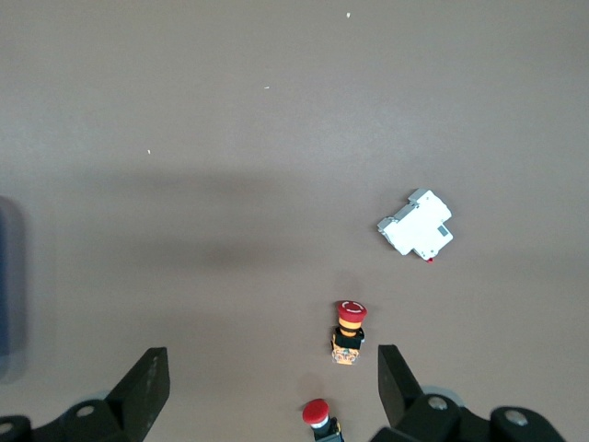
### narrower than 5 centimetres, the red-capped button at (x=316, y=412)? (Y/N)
Y

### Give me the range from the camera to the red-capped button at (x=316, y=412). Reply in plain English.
48.3 centimetres, roughly.

